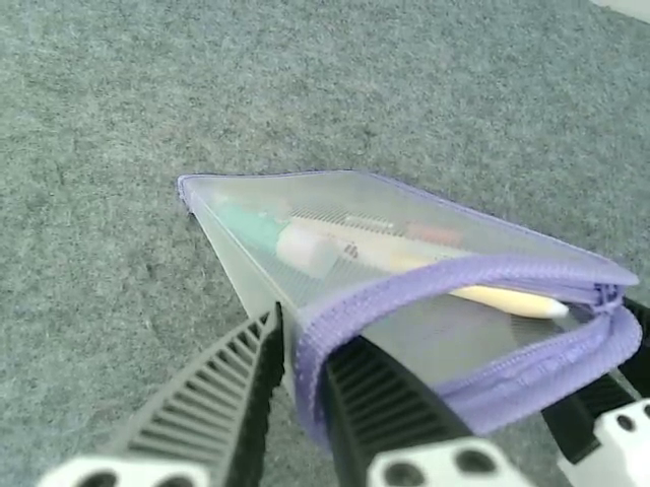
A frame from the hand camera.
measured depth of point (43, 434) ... 238 mm
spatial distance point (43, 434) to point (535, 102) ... 433 mm
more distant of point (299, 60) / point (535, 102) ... point (535, 102)
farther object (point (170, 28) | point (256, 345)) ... point (170, 28)
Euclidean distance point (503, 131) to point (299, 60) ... 179 mm
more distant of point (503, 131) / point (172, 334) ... point (503, 131)
